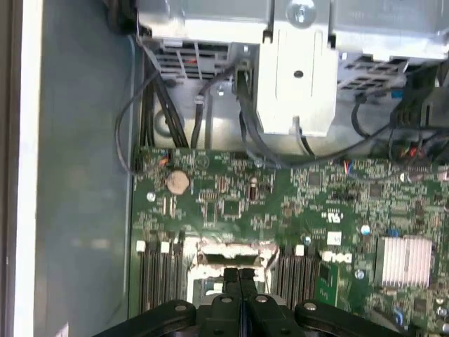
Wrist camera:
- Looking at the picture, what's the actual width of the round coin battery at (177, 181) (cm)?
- Around 2 cm.
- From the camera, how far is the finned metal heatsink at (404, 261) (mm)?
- Around 250 mm.
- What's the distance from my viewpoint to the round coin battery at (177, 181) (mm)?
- Around 242 mm.
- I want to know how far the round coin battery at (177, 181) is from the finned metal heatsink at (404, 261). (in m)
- Around 0.22 m.
